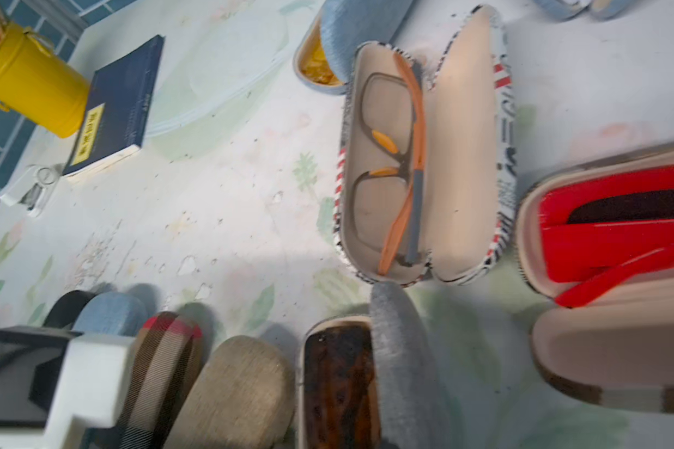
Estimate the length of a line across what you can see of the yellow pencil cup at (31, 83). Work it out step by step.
Physical span ≈ 9.2 cm
Edges: (14, 109), (53, 51)
Span in the image = √((53 − 14)² + (109 − 51)²) = 70 px
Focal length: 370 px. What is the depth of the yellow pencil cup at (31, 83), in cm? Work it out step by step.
Depth = focal length × physical span / span in the image = 370 × 9.2 / 70 = 48.6 cm
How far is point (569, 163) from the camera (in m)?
0.21
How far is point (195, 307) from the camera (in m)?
0.30
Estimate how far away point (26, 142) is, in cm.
67.8
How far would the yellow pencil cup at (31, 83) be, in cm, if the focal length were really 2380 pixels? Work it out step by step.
Depth = focal length × physical span / span in the image = 2380 × 9.2 / 70 = 312.8 cm
